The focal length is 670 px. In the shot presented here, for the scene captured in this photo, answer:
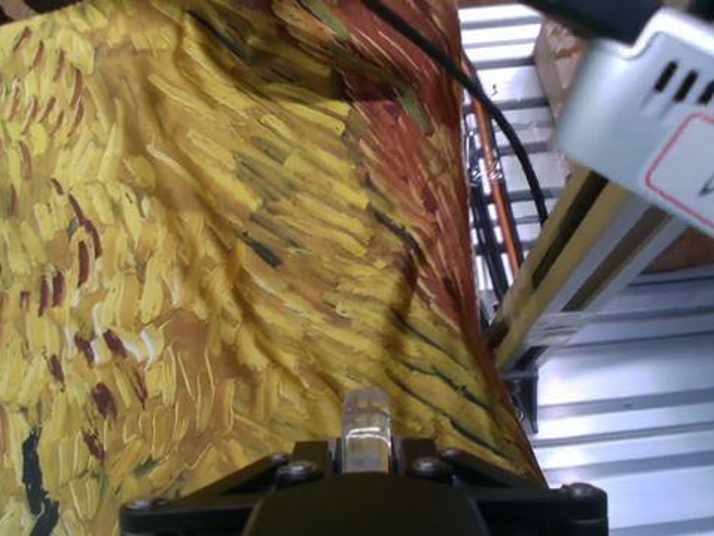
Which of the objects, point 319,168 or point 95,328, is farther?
point 319,168

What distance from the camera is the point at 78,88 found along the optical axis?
1.777 feet

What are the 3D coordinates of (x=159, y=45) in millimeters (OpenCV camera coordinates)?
(-161, -182, 554)

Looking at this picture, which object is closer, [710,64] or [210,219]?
[710,64]

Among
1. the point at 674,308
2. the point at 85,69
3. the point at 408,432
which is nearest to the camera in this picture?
the point at 408,432

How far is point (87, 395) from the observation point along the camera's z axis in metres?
0.459

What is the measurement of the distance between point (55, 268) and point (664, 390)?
43.3cm

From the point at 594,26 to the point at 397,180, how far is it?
1.353 ft

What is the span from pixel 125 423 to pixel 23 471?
0.227 ft

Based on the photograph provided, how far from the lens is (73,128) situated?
0.531 m

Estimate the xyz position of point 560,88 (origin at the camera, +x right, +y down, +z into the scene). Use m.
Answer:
(0.156, -0.138, 0.514)

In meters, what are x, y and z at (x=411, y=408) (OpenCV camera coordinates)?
(0.036, 0.093, 0.447)

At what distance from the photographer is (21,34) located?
0.561m

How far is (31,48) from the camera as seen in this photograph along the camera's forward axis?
0.556 m

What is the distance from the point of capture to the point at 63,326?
1.565 feet

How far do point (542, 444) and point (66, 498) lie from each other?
308mm

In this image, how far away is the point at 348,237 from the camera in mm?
491

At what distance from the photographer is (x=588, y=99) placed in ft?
0.321

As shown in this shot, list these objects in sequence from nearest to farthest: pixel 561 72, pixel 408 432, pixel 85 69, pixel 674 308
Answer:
pixel 408 432 → pixel 674 308 → pixel 561 72 → pixel 85 69

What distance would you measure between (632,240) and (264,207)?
1.079ft

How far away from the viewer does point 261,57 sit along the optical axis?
54.3 centimetres

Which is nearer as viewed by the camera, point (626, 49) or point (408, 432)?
point (626, 49)

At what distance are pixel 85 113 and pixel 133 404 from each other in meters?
0.234
